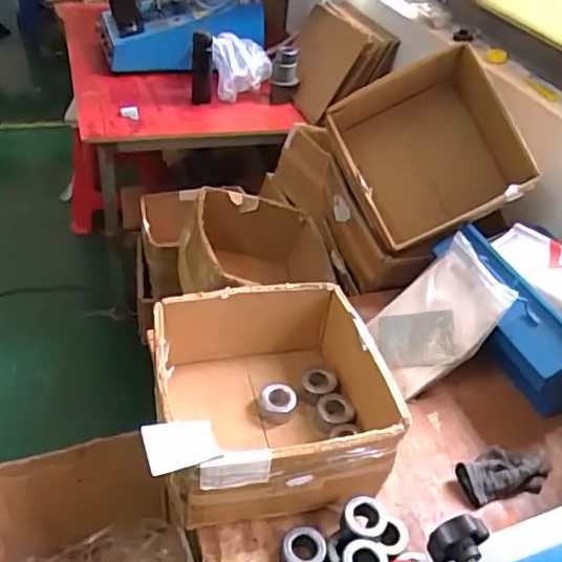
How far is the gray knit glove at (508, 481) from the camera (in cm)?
98.6
